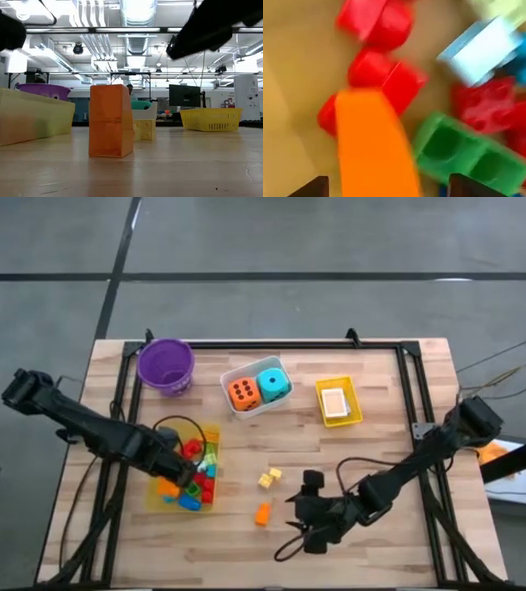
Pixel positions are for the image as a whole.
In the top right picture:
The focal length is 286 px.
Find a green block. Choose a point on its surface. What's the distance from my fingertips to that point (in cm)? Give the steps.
Where the fingertips would meet: pixel (390, 186), depth ≈ 11.0 cm
Green block: pixel (466, 151), depth ≈ 16.2 cm
Ahead = object depth - fingertip depth = 16.2 - 11.0 = 5.2 cm
Right of the fingertips ≈ 4.8 cm
Down from the fingertips ≈ -1.0 cm
Distance = √(ahead² + right² + down²) = √(5.2² + 4.8² + (-1.0)²) = 7.1 cm
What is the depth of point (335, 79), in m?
0.184
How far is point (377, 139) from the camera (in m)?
0.129
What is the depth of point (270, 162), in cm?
20.0
